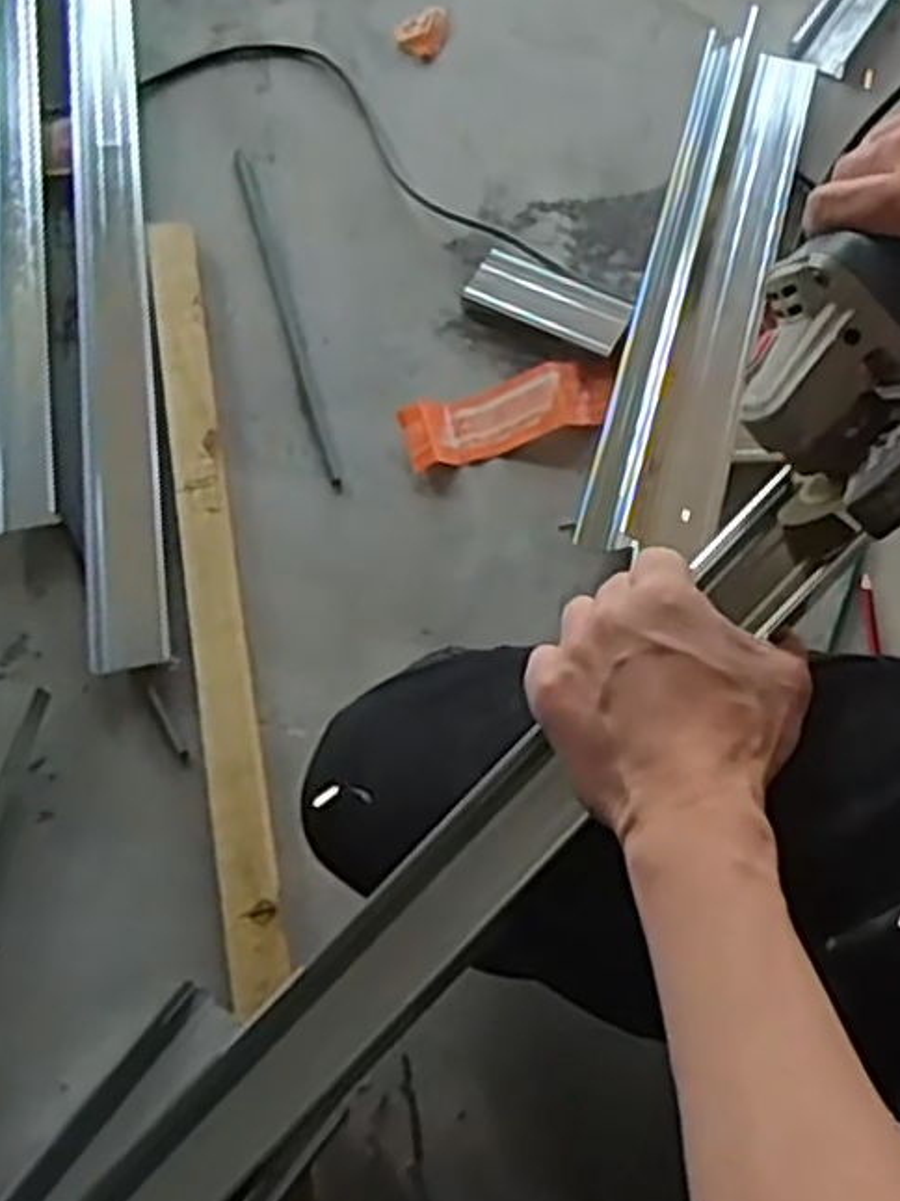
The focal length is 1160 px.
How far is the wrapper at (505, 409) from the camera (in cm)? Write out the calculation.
Edge pixels: (405, 446), (612, 382)
True size ≈ 15.7 cm
Size in the image = √((612 - 405)² + (446 - 382)²) = 217 px
Depth = focal length · true size / size in the image = 1160 · 15.7 / 217 = 83.9 cm
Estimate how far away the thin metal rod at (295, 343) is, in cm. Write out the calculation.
Edge pixels: (241, 151), (338, 493)
True size ≈ 26.8 cm
Size in the image = √((338 - 241)² + (493 - 151)²) = 355 px
Depth = focal length · true size / size in the image = 1160 · 26.8 / 355 = 87.6 cm
